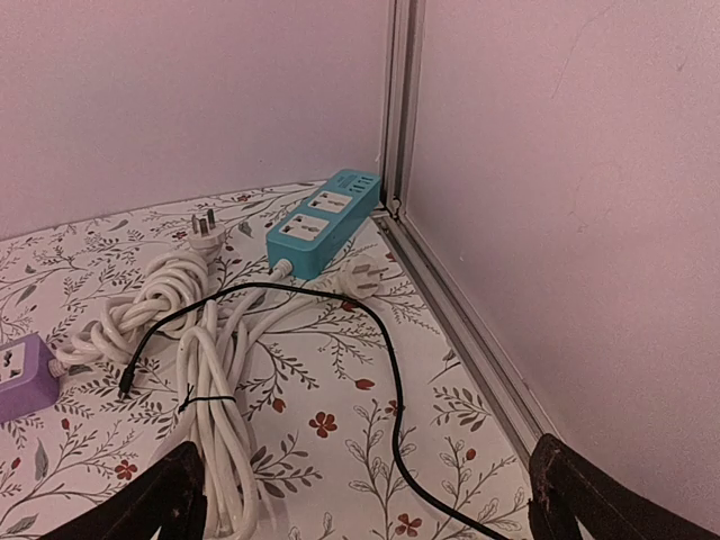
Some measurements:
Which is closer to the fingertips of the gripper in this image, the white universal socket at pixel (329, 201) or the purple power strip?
the purple power strip
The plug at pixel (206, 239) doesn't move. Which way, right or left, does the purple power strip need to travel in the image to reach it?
right
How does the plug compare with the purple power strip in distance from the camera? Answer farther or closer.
farther
